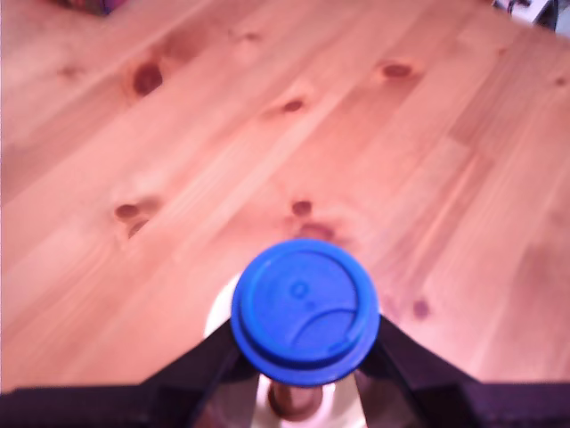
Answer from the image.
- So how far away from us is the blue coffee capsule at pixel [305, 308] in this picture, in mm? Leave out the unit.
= 95
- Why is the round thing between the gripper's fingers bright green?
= It's blue, not green.
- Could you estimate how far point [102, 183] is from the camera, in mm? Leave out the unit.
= 312
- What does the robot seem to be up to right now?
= Gripping or holding a small round object.
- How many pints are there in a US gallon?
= 8 pints
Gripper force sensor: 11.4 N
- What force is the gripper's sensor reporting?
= 11.4 N
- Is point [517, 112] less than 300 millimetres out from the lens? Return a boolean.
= False
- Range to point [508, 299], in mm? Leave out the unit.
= 273
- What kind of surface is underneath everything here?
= It's a light, reddish wooden surface with dark knots.
